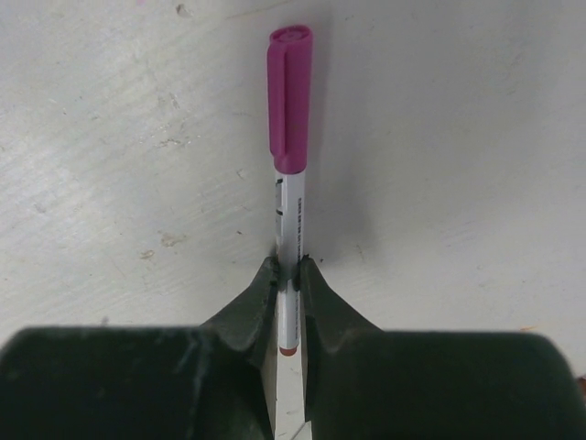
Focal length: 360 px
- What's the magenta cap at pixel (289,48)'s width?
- 1.2 cm
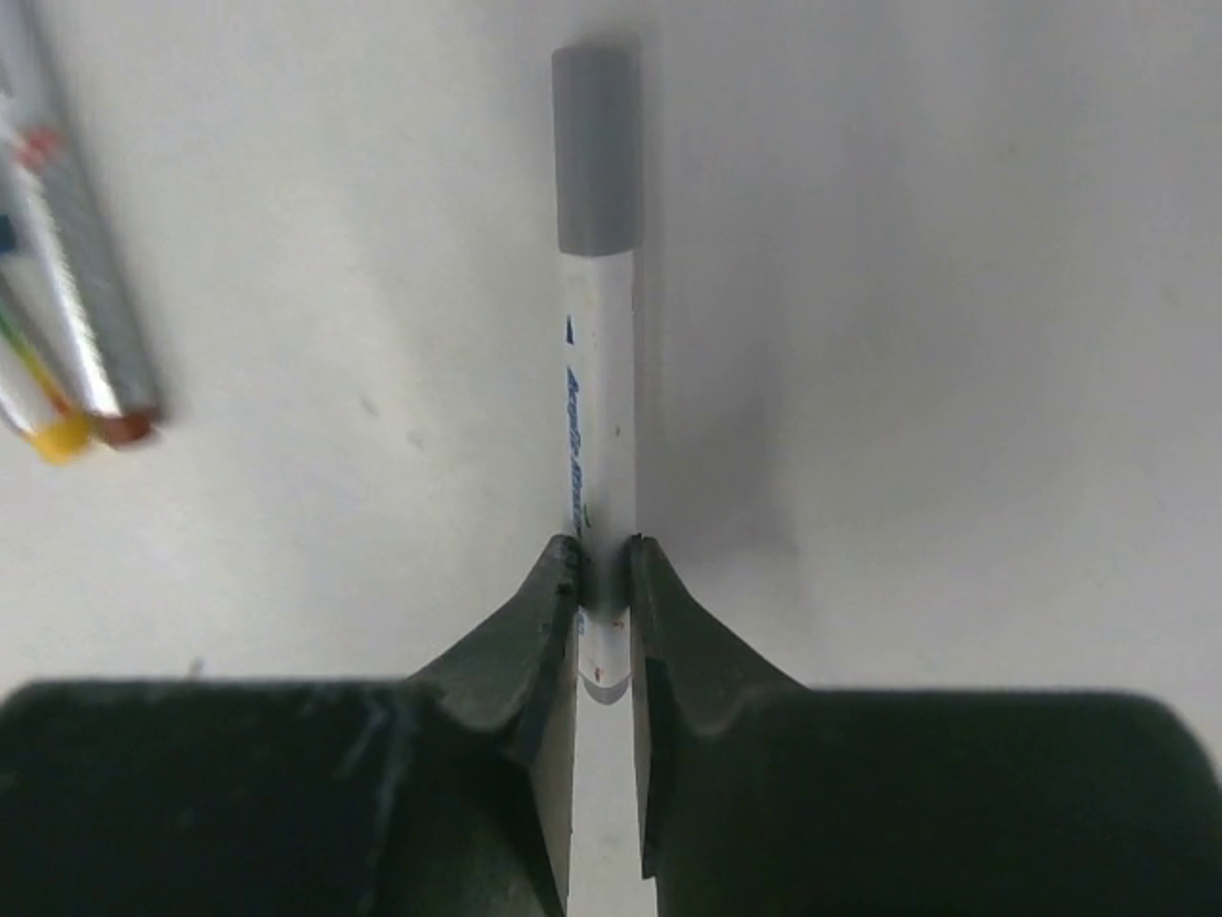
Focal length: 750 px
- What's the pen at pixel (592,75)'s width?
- 1.2 cm
